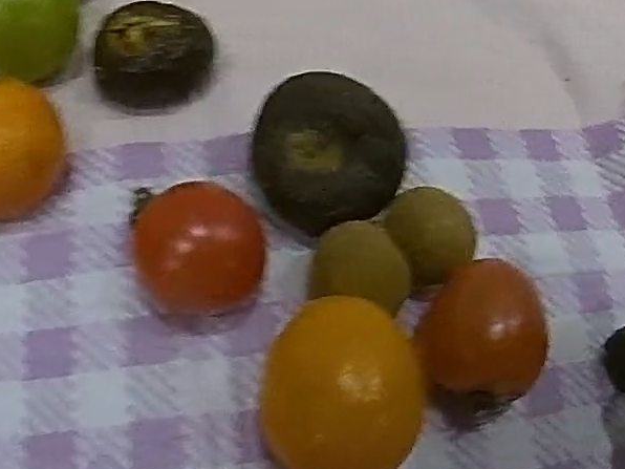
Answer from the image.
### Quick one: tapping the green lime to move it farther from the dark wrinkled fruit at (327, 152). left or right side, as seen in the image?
right

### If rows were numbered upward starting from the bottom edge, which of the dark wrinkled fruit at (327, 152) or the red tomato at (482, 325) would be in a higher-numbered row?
the dark wrinkled fruit

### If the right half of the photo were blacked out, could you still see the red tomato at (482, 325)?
no

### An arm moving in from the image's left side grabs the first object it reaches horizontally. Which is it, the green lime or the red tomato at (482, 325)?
the green lime

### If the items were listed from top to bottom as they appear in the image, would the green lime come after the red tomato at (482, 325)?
no

